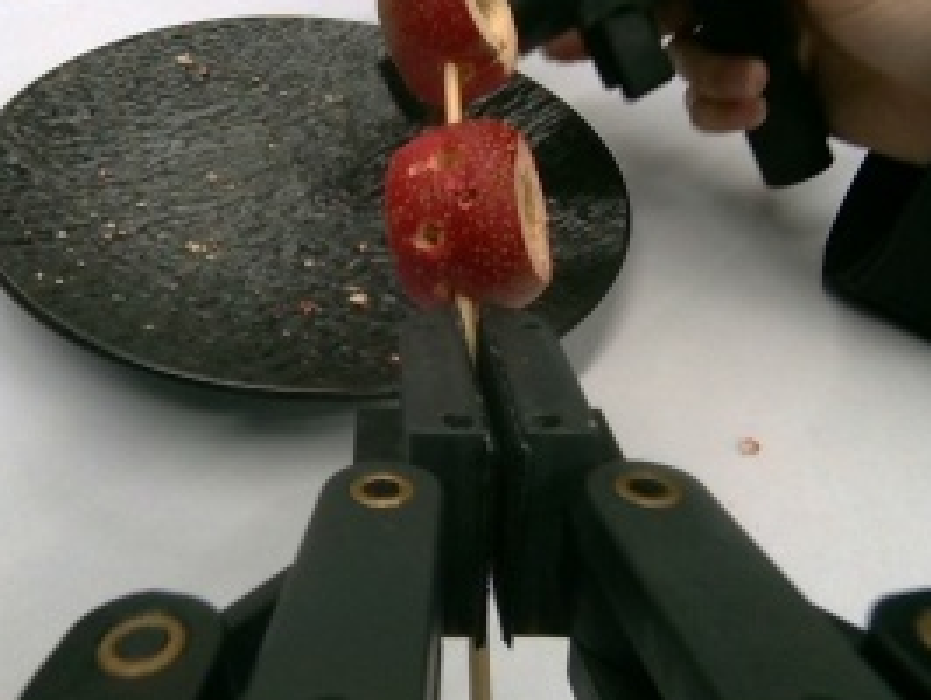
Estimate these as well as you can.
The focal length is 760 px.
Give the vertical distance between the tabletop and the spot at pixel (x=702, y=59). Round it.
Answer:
Roughly 0.06 metres.
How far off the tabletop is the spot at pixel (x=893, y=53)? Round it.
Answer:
Roughly 0.08 metres.
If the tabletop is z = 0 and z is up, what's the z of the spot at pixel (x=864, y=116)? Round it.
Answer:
Roughly 0.05 metres.
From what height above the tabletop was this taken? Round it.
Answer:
Roughly 0.16 metres.
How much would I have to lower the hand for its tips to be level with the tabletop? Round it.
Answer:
Roughly 0.08 metres.
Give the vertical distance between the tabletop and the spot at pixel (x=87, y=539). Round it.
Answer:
Roughly 0.00 metres.
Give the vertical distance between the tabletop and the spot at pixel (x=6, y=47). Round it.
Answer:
Roughly 0.00 metres.
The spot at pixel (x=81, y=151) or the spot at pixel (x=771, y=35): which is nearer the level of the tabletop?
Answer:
The spot at pixel (x=81, y=151).
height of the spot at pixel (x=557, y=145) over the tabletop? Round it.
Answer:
Roughly 0.02 metres.
